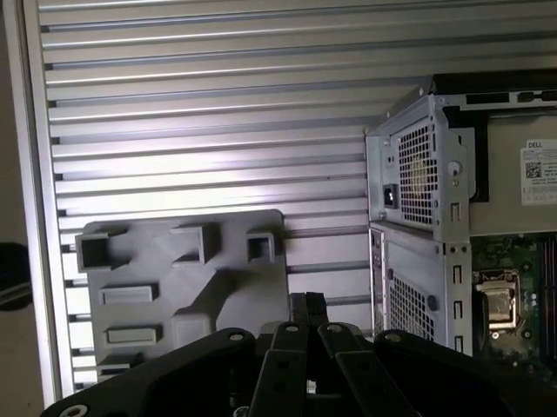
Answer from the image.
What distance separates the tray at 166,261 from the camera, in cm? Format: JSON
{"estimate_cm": 37.2}
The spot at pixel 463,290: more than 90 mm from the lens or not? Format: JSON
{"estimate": true}
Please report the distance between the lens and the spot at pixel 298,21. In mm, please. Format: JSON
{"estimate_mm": 362}
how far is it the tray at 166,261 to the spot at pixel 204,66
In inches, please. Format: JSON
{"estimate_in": 8.4}
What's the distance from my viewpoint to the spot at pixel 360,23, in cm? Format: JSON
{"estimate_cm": 36.2}
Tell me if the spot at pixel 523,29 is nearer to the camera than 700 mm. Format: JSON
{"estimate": true}
